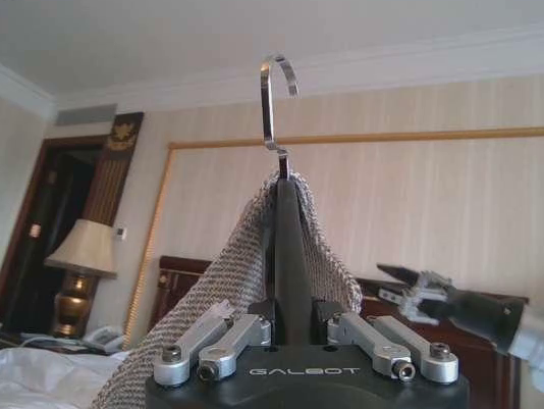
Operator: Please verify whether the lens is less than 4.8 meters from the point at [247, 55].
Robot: yes
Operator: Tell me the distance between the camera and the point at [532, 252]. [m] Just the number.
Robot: 1.72
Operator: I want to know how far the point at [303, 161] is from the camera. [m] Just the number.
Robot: 2.36
